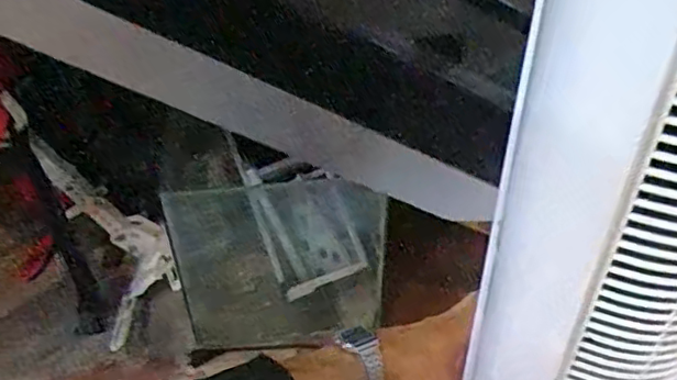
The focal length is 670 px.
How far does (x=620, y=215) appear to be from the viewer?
1.123 feet

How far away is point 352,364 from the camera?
1.832ft

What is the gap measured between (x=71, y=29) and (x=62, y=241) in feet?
2.078

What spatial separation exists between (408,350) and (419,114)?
0.280 metres

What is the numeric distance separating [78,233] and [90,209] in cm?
6.2

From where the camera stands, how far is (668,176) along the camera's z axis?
321 millimetres

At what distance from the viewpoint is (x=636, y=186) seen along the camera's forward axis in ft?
1.074

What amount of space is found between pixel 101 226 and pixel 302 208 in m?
0.391

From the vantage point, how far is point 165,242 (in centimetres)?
114.8

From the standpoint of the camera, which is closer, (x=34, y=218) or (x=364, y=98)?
(x=364, y=98)

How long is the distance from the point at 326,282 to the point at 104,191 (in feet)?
1.282

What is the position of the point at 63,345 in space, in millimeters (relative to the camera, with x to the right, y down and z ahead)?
(-461, 260, 1125)

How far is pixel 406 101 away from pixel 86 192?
0.616m

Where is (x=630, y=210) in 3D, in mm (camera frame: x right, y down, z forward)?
(147, 10, 339)

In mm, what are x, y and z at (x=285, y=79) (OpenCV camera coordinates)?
(-54, -112, 680)

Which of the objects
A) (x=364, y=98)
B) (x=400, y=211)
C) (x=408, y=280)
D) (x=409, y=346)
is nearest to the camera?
(x=409, y=346)

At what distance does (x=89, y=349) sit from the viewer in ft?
3.711

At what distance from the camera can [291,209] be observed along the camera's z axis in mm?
983

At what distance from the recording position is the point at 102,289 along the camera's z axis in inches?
47.64

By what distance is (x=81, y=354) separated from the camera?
1.132 m

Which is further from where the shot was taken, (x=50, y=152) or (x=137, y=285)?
(x=137, y=285)

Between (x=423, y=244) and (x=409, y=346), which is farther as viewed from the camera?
(x=423, y=244)

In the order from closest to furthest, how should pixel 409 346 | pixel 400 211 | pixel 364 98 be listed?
pixel 409 346 < pixel 364 98 < pixel 400 211
